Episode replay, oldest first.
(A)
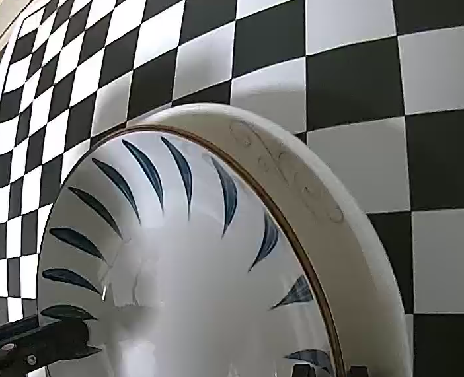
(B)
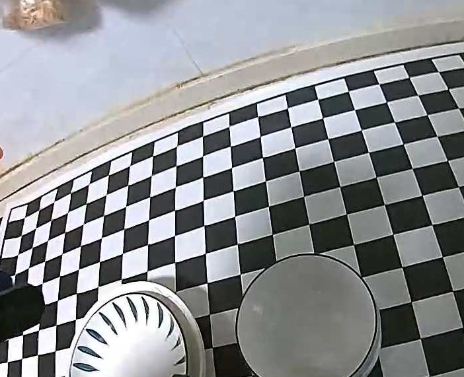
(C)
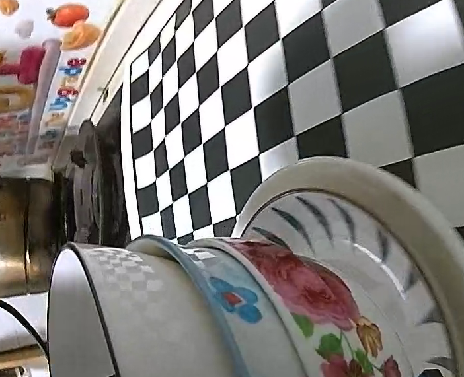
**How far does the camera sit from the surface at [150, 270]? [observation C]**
The surface at [150, 270] sits about 92 mm away.

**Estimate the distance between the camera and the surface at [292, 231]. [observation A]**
The camera is 105 mm from the surface at [292, 231].

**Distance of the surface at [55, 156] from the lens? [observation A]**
Around 320 mm.

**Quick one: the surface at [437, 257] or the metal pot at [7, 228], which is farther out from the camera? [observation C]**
The metal pot at [7, 228] sits farther back.

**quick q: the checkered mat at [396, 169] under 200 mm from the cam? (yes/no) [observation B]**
No

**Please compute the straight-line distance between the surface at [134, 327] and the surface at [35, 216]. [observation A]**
They're about 200 mm apart.

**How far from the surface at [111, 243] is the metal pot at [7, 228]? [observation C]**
Best guess: 354 mm.

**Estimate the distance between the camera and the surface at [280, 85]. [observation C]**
Its depth is about 280 mm.

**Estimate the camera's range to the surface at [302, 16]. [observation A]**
Roughly 187 mm from the viewpoint.

